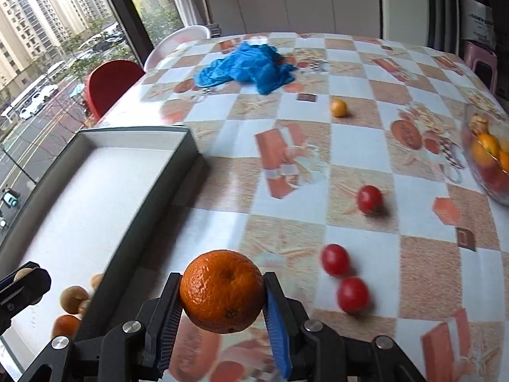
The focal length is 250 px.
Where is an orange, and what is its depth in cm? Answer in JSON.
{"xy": [221, 288], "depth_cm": 9.8}
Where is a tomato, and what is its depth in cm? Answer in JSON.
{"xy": [335, 260], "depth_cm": 14.7}
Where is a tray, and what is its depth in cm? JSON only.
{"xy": [88, 220], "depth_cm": 24.8}
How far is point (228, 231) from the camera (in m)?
0.200
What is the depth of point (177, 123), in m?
0.313
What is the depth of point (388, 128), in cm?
21.6
